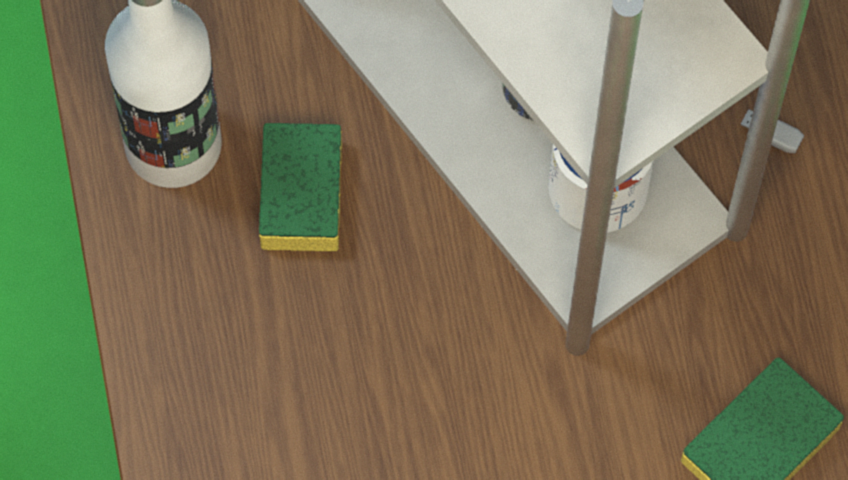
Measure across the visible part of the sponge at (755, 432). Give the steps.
Real size ≈ 7.1 cm
Edges: (728, 405), (796, 472)
Size in the image = √((796 - 728)² + (472 - 405)²) = 95 px
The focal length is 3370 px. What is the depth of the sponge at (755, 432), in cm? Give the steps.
Depth = focal length · real size / size in the image = 3370 · 7.1 / 95 = 251.9 cm
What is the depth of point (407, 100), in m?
2.637
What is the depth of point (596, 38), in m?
2.326
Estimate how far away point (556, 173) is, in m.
2.539
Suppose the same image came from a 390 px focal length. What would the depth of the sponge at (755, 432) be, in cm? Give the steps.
Depth = focal length · real size / size in the image = 390 · 7.1 / 95 = 29.1 cm
